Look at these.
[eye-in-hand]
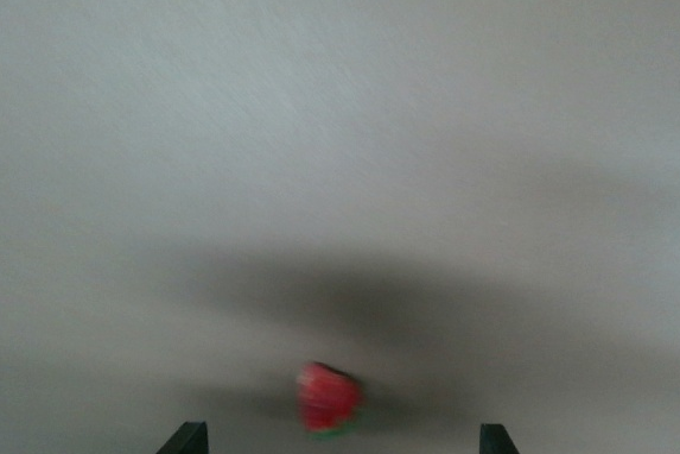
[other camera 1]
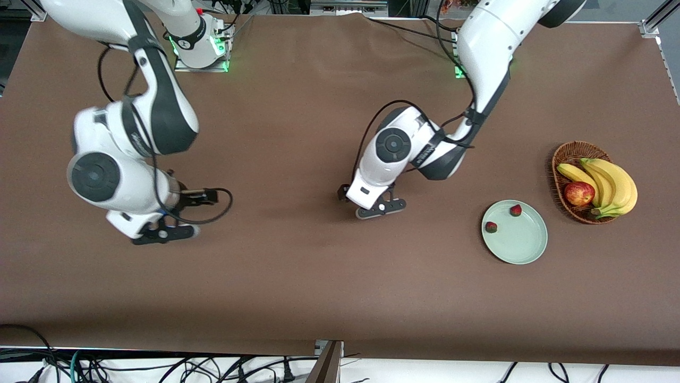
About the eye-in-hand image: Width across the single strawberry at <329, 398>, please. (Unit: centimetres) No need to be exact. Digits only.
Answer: 4
